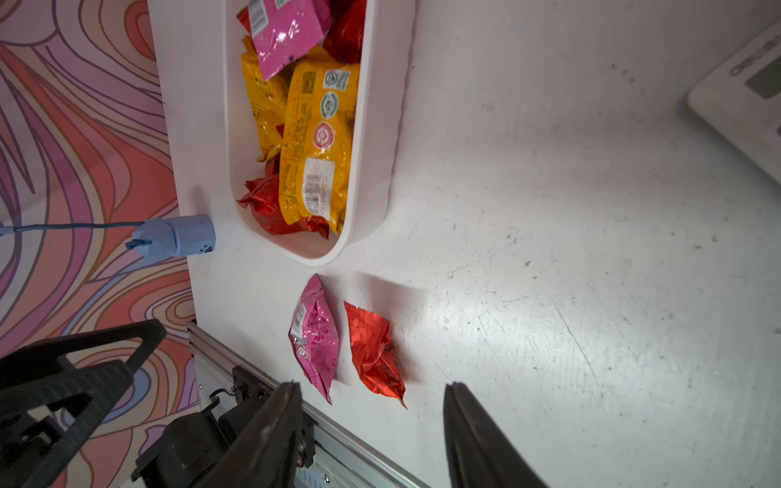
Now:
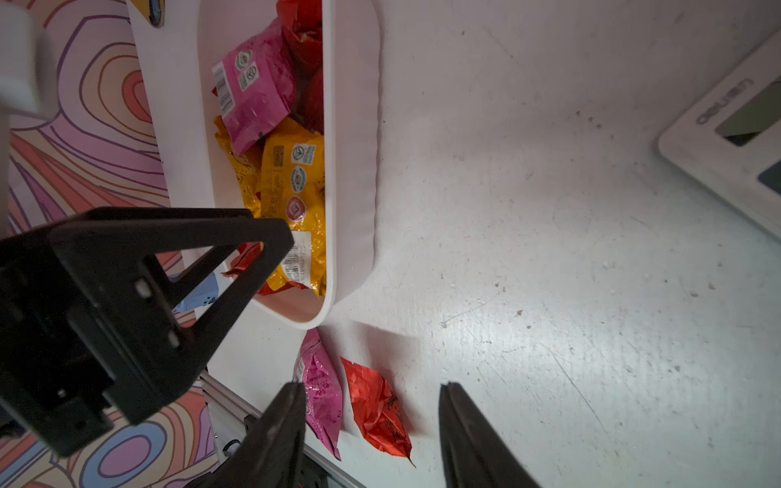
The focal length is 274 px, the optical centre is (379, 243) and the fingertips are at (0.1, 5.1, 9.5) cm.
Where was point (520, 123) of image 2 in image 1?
[553, 73]
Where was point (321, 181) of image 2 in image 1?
[351, 111]
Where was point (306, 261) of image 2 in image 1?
[327, 193]
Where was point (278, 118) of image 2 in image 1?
[311, 42]
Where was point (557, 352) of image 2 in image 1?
[559, 301]
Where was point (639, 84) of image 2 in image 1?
[678, 37]
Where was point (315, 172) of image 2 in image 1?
[347, 100]
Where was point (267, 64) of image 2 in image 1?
out of view
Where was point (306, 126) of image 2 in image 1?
[336, 58]
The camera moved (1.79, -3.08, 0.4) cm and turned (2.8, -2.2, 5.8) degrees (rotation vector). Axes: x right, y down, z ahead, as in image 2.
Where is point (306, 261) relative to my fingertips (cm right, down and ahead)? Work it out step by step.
Same point in image 1: (327, 193)
Lens distortion: small, but non-square pixels can throw off triangulation
Depth ≈ 18.9 cm
Right of the camera = (x - centre x) · depth / focal length = (306 - 379) · 18.9 / 274 = -5.0 cm
Down from the camera = (y - centre y) · depth / focal length = (261 - 243) · 18.9 / 274 = 1.2 cm
From the fingertips = (right, down, depth) - fingertips = (-5.0, 1.2, 18.9) - (0.1, 5.1, 9.5) = (-5.1, -3.9, 9.4) cm
Is that point where the fingertips would close? no
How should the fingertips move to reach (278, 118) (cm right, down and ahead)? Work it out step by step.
Same point in image 1: (311, 42)
Lens distortion: small, but non-square pixels can throw off triangulation
Depth ≈ 18.5 cm
Right of the camera ≈ -6.9 cm
Down from the camera ≈ -7.9 cm
From the fingertips = (right, down, depth) - fingertips = (-6.9, -7.9, 18.5) - (0.1, 5.1, 9.5) = (-7.0, -13.0, 9.0) cm
Is that point where the fingertips would close? no
